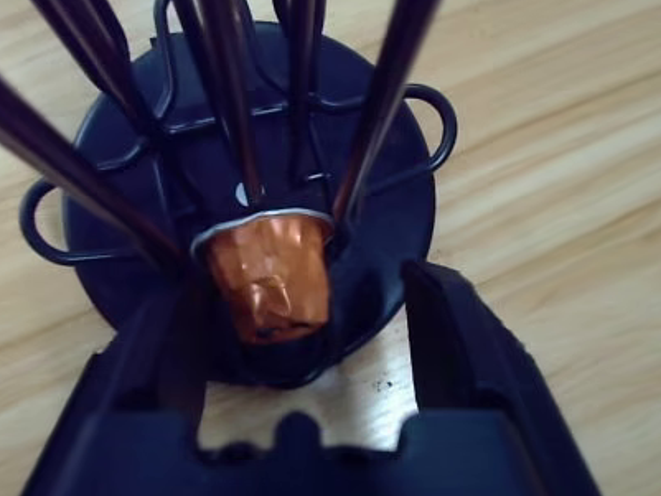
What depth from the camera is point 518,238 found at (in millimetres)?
160

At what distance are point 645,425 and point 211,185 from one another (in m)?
0.150

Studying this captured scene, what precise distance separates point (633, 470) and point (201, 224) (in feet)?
0.487

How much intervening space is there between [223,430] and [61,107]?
115 mm

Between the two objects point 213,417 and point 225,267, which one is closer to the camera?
point 225,267

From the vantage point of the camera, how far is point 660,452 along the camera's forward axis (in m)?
0.149

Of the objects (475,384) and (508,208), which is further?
(508,208)

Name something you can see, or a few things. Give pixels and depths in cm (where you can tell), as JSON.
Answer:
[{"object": "orange capsule", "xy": [267, 276], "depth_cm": 11.1}, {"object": "black wire rack", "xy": [248, 193]}]

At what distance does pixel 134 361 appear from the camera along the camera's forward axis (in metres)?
0.074

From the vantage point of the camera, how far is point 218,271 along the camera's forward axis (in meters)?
0.113

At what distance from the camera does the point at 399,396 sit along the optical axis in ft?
0.480

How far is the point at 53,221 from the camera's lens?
0.488 ft

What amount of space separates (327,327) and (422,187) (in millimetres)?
51

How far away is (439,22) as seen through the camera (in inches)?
6.83

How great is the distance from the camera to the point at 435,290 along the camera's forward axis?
0.097 metres

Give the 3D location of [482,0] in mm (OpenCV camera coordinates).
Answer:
(50, -82, 177)

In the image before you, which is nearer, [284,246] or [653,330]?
[284,246]

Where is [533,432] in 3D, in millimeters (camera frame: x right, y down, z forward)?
(27, 25, 66)
